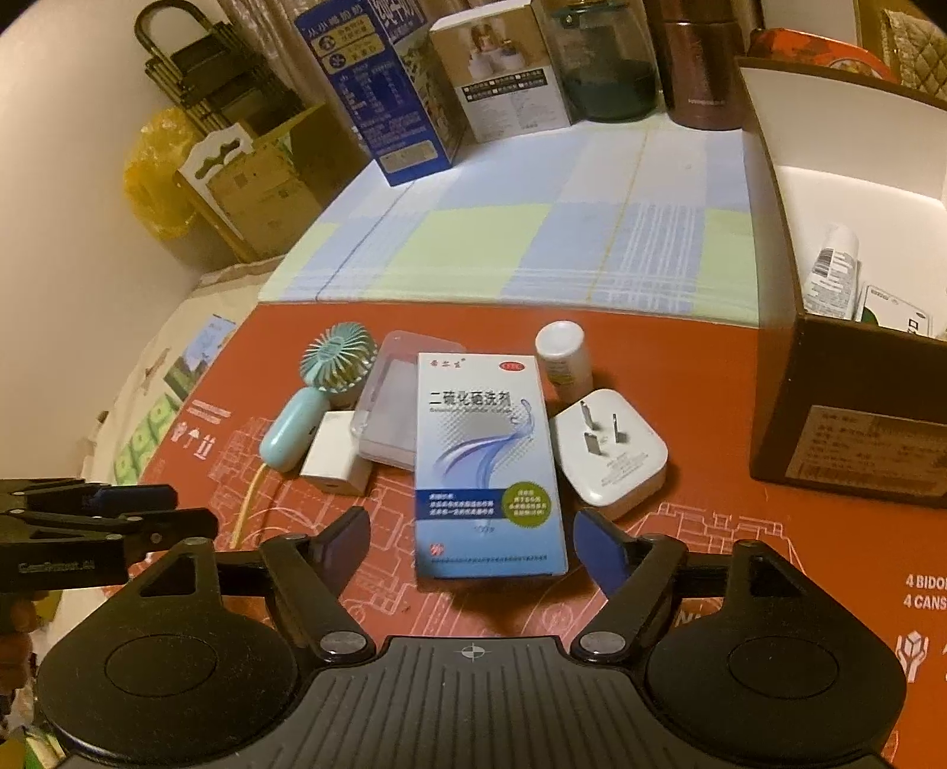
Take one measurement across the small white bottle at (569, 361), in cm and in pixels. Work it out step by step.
Physical size: about 2.7 cm
Endpoints: (542, 367), (589, 357)
Size in pixels = sqrt((589 - 542)^2 + (367 - 357)^2) = 48 px
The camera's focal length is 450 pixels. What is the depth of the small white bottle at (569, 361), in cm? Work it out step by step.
Depth = focal length * physical size / size in pixels = 450 * 2.7 / 48 = 25.3 cm
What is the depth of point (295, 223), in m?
1.158
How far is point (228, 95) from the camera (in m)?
1.294
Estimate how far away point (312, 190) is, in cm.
106.8
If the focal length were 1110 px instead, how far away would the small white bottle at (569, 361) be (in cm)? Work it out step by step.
Depth = focal length * physical size / size in pixels = 1110 * 2.7 / 48 = 62.4 cm
